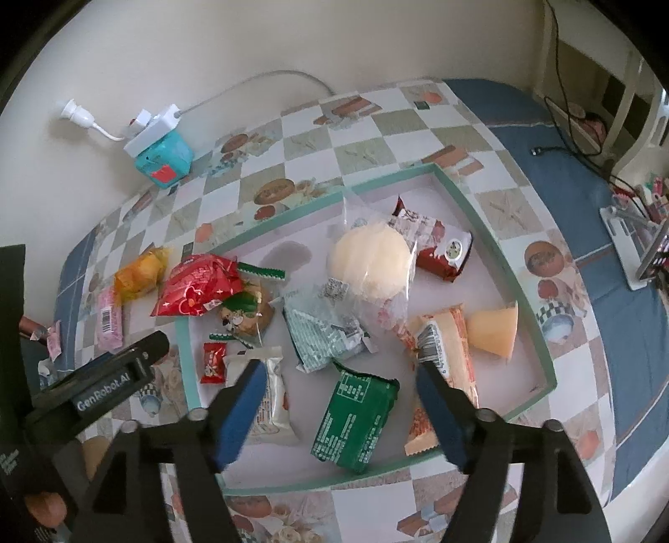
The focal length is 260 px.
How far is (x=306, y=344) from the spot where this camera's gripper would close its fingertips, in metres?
0.060

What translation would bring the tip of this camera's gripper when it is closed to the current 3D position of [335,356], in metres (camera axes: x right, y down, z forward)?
(-0.004, 0.008, 0.054)

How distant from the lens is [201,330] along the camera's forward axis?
23.7 centimetres

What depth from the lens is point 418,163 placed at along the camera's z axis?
255 mm

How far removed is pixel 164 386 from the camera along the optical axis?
0.752 ft

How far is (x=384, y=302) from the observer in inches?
6.23

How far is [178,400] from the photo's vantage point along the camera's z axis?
22.1 cm

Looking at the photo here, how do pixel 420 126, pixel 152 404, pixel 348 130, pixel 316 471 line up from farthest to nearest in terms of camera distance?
pixel 348 130, pixel 420 126, pixel 152 404, pixel 316 471

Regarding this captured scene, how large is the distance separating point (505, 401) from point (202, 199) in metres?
0.426

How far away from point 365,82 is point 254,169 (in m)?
0.252

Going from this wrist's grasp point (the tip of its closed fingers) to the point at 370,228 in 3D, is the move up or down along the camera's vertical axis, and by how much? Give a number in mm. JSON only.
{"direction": "up", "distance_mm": 82}

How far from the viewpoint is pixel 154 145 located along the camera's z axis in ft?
0.923

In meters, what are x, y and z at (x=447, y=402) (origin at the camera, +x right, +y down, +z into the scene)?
(0.036, 0.036, 0.076)

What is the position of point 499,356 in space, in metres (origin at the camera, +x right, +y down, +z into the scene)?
(0.117, 0.045, 0.157)

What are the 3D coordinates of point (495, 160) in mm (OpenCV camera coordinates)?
(189, -162, 238)

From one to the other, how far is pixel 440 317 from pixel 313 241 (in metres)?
0.140

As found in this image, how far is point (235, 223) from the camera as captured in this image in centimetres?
28.0

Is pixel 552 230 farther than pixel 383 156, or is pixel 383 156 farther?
pixel 383 156

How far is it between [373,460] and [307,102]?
490 mm

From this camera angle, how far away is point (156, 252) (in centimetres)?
25.8

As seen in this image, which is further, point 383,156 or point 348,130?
point 348,130

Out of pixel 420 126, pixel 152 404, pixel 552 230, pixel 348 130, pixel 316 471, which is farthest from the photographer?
pixel 348 130

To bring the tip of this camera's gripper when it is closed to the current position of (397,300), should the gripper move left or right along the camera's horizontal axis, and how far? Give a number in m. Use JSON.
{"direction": "right", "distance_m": 0.035}

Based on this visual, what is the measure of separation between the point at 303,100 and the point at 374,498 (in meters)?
0.538

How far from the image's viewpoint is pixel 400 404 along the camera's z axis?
180mm

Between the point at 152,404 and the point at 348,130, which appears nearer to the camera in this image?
the point at 152,404

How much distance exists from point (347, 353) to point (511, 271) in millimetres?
145
